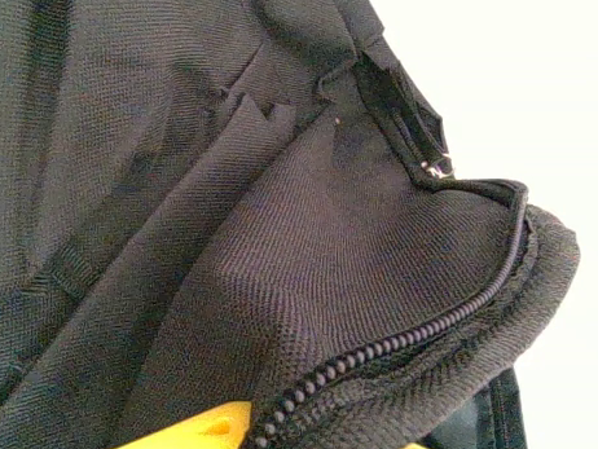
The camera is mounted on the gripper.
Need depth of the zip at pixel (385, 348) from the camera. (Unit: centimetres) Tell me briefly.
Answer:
I'd say 8.6 cm.
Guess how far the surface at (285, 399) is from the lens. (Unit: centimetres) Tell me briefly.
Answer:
About 7.3 cm.
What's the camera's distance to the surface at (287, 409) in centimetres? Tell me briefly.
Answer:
Somewhere near 7.2 cm.
